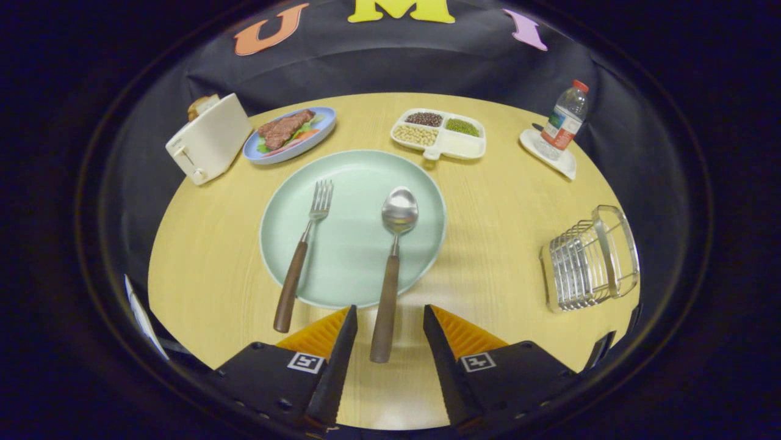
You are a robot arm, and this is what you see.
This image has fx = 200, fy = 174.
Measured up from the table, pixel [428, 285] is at zero centimetres.
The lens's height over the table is nineteen centimetres.
